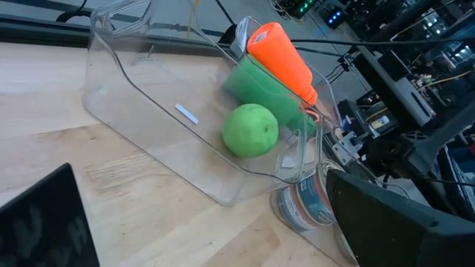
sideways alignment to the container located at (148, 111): Left: 108mm.
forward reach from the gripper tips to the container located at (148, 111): 154mm.
